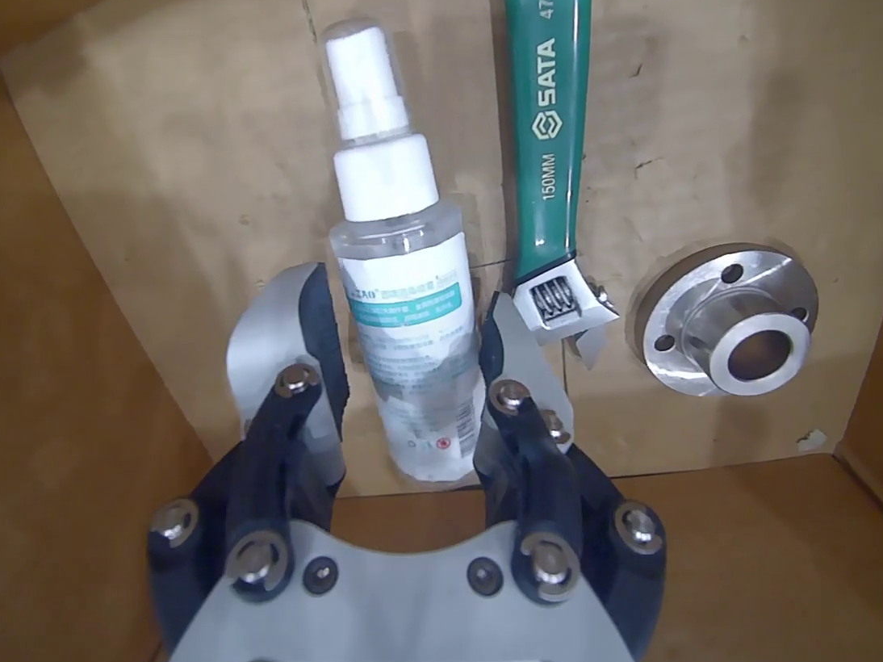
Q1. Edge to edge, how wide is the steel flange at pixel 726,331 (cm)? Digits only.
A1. 6

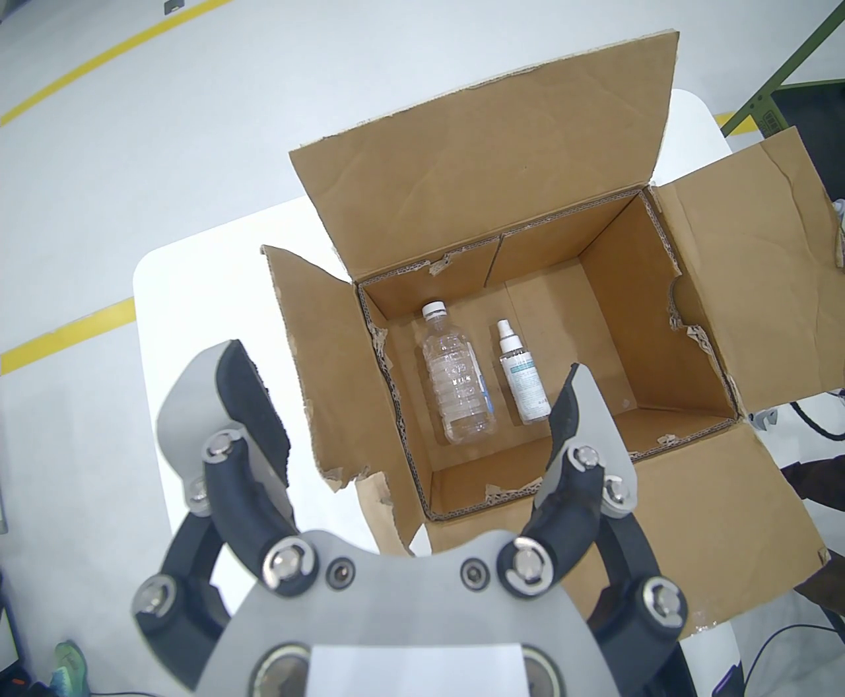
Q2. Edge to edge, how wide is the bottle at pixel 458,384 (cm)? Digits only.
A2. 7

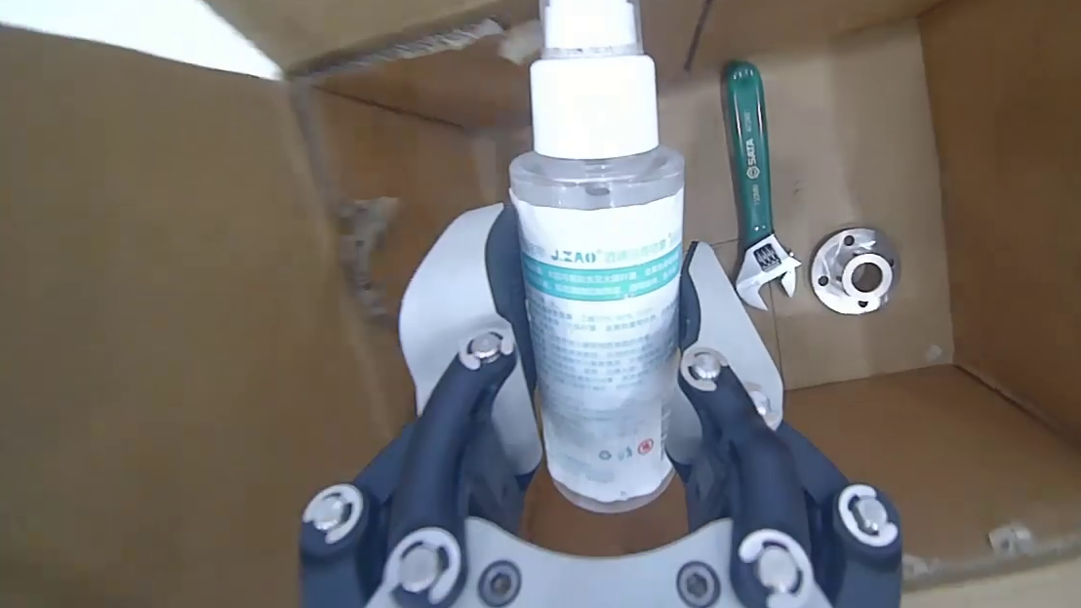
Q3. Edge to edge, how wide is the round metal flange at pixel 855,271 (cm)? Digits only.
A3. 5

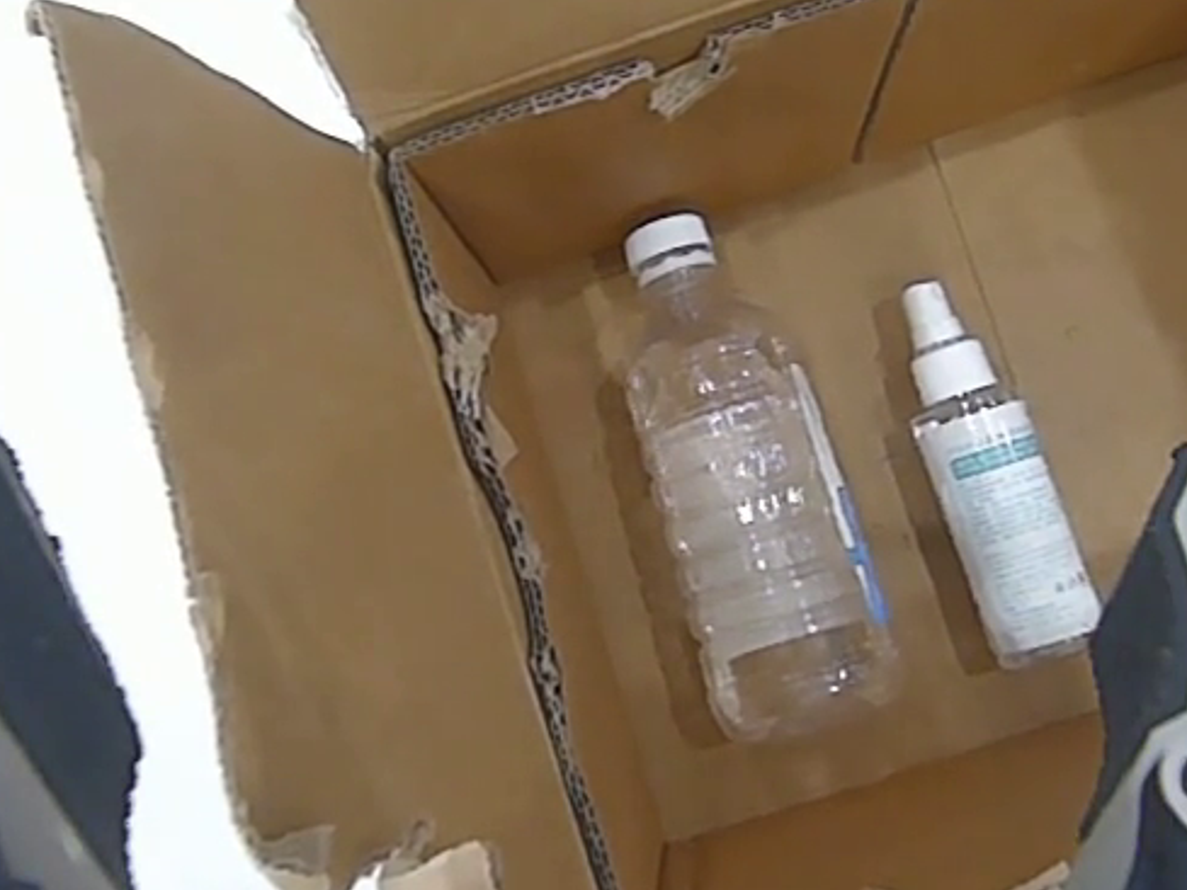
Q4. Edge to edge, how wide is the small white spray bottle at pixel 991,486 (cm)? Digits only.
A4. 4

